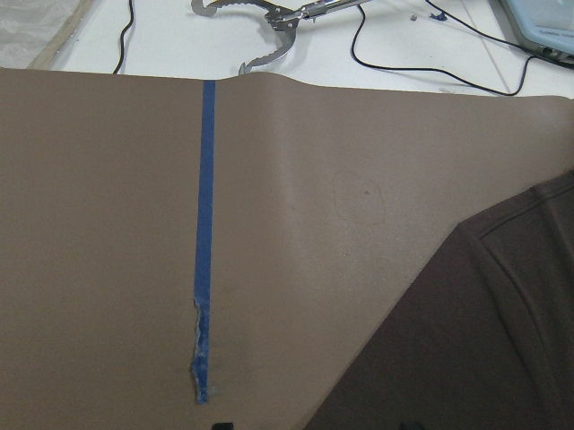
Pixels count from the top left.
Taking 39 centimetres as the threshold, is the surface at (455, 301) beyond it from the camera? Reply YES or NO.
NO.

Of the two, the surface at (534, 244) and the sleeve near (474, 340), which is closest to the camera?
The sleeve near (474, 340).

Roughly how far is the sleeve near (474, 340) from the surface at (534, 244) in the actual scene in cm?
10.0 centimetres.

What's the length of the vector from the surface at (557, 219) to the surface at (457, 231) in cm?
8.8 centimetres.

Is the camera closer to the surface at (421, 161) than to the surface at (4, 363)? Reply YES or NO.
NO.

